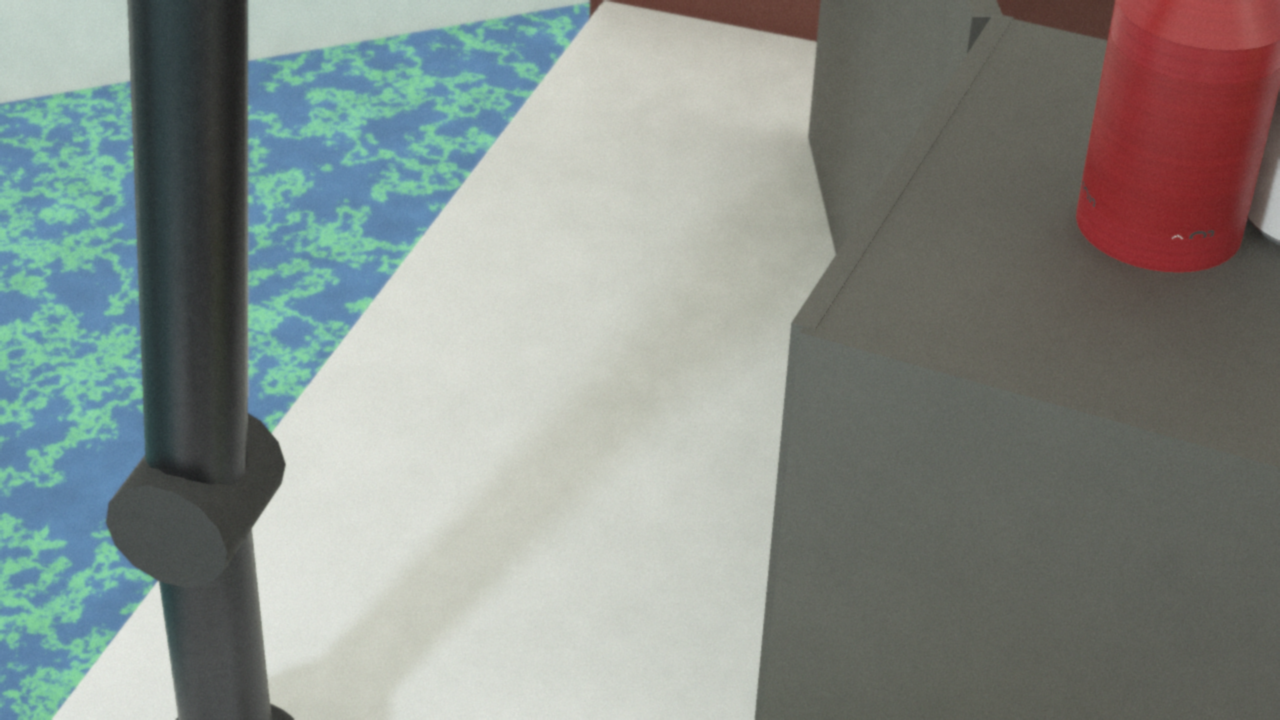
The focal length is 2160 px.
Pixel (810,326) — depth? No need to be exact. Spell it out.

Seven hundred sixty-nine millimetres.

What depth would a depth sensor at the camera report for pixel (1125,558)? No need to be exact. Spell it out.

Seven hundred sixty-three millimetres.

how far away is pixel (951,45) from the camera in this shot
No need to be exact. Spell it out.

One thousand two millimetres.

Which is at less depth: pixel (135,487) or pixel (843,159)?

Pixel (135,487).

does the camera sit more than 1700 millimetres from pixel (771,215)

No.

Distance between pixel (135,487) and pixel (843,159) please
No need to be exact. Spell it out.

Five hundred ninety-three millimetres.

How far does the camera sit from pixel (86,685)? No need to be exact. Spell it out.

One thousand thirty-nine millimetres.

